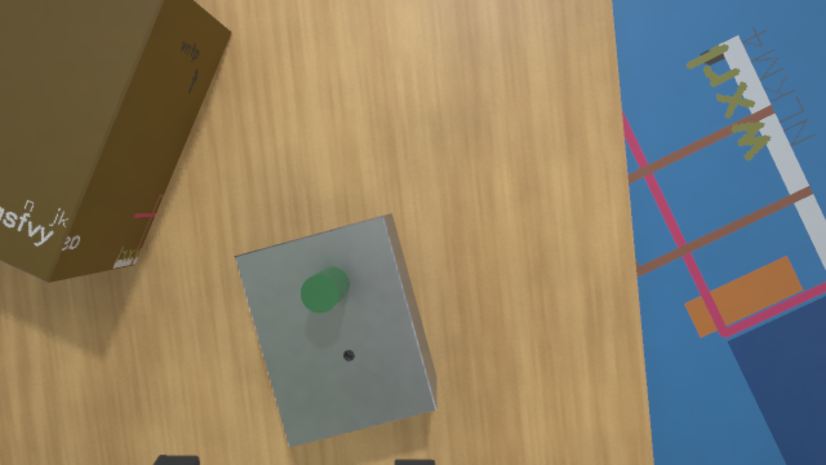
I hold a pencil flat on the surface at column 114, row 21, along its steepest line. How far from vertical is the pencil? About 90 deg.
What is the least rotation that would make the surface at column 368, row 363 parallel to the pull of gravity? About 90 deg.
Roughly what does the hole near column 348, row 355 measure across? About 0.4 cm.
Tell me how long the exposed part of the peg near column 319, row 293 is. About 2.1 cm.
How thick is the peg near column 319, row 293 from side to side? About 1.2 cm.
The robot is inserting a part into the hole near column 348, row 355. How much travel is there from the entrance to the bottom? About 0.7 cm.
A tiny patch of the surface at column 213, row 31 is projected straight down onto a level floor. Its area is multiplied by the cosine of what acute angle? About 90 deg.
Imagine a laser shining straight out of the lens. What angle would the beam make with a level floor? About 86 deg.
